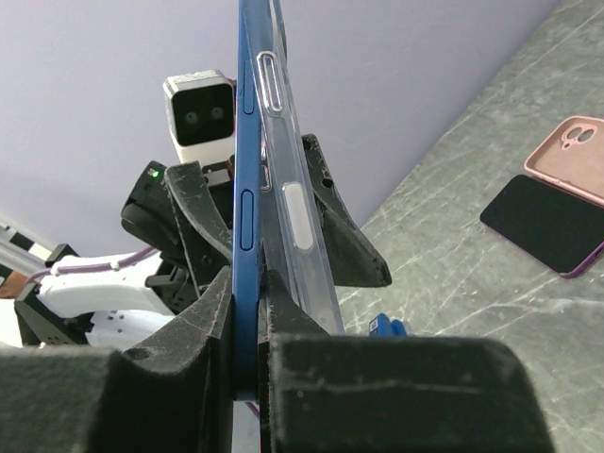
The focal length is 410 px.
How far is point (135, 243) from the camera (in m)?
0.80
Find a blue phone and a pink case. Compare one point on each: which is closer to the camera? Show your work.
Blue phone: at (249, 122), depth ≈ 12.4 cm
Pink case: at (596, 158), depth ≈ 40.4 cm
Depths: 12.4 < 40.4
Closer: blue phone
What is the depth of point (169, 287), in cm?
38.9
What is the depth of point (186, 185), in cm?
24.6
